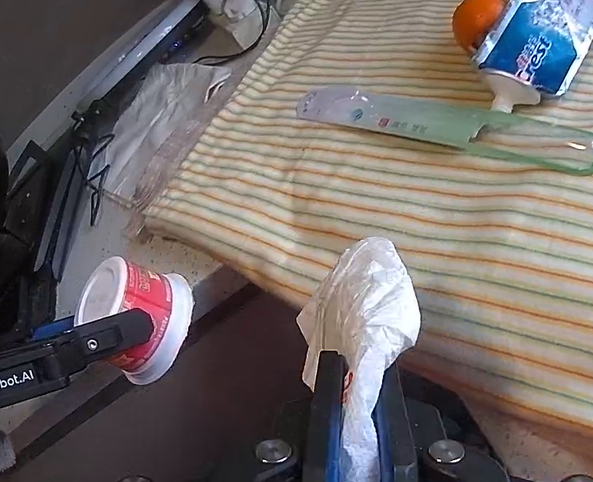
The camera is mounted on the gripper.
> Which is the far one, the spot at (475, 296) or the spot at (192, 59)?
the spot at (192, 59)
> Which object has the greater depth, the spot at (351, 398) or the spot at (59, 14)?
the spot at (59, 14)
> In terms of distance from the camera, does the spot at (418, 373) exceed the spot at (248, 196)? Reply YES or NO.
NO
